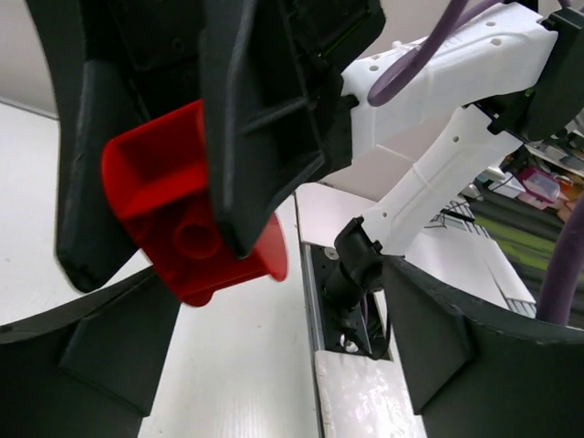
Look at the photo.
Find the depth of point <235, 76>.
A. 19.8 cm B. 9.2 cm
B.
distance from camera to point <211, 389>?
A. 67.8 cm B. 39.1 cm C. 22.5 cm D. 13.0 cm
B.
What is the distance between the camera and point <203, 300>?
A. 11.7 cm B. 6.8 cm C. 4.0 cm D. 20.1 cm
A.
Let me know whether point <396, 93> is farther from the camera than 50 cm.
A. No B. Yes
A.
